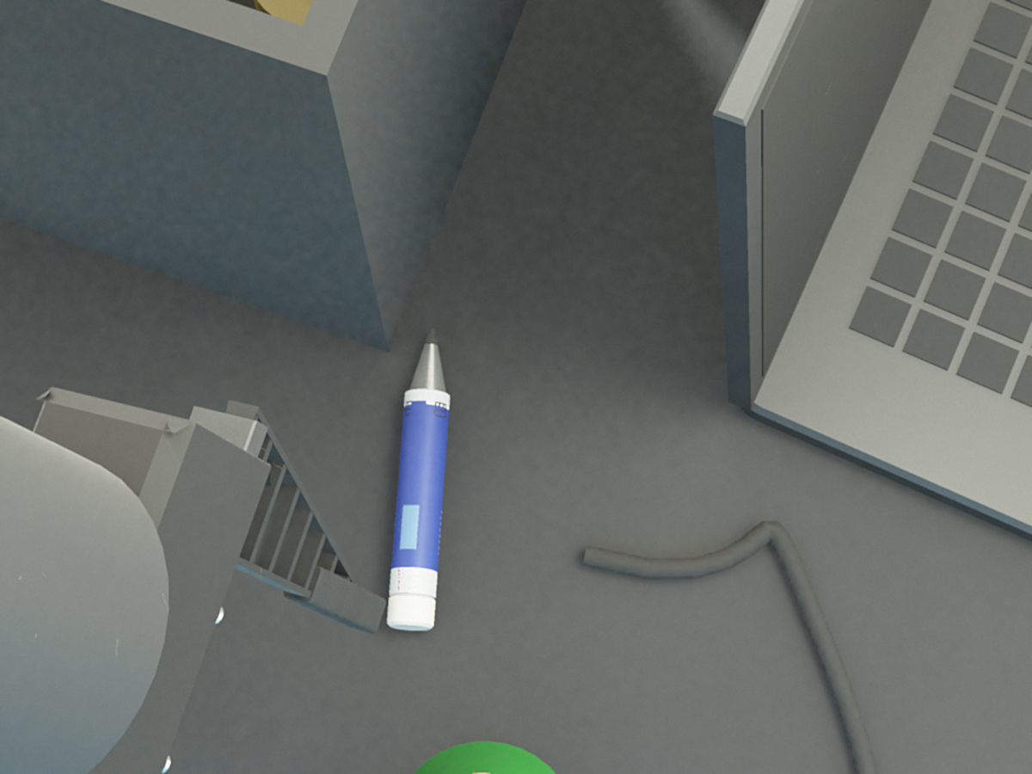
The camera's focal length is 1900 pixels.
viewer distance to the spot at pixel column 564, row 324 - 63.9 cm
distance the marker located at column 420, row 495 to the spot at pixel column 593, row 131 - 14.5 cm
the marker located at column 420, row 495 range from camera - 60.8 cm
